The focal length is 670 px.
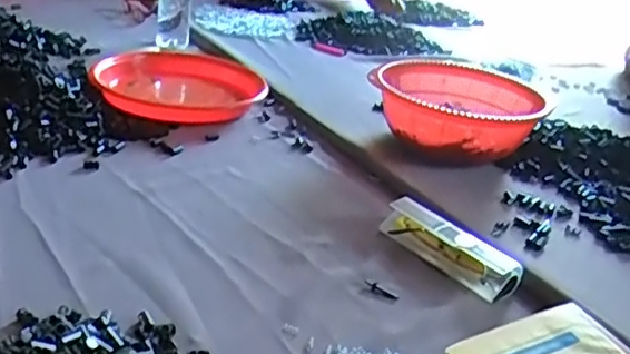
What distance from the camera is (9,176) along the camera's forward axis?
0.759 meters

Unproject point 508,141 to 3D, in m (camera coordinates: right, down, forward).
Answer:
(0.253, -0.046, 0.885)

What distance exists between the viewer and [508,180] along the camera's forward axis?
35.82 inches

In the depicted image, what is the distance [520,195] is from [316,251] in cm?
29.4

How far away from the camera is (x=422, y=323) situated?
59.4 cm

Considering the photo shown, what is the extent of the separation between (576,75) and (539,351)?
112.9cm

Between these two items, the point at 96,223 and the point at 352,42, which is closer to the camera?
the point at 96,223

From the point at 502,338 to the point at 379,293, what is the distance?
0.120m

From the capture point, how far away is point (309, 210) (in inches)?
30.46

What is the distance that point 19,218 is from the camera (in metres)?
0.682

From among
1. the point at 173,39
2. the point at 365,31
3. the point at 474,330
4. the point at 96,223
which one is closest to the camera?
the point at 474,330

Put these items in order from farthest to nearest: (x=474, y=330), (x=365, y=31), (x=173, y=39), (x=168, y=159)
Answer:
(x=365, y=31)
(x=173, y=39)
(x=168, y=159)
(x=474, y=330)

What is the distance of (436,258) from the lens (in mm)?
711

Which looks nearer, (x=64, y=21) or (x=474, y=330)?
(x=474, y=330)

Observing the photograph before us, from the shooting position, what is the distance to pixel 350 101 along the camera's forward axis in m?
1.097

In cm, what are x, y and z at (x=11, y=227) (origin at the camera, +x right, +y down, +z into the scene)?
(-29.9, 5.0, 66.6)

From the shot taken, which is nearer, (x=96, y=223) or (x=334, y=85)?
(x=96, y=223)

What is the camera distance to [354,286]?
651 millimetres

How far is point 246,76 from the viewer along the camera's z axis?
110.2 centimetres

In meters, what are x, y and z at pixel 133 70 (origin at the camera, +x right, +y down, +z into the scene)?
(-0.291, -0.170, 1.079)

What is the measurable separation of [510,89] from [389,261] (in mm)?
429

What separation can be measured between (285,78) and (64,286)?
70.4cm

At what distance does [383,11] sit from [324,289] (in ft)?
3.595
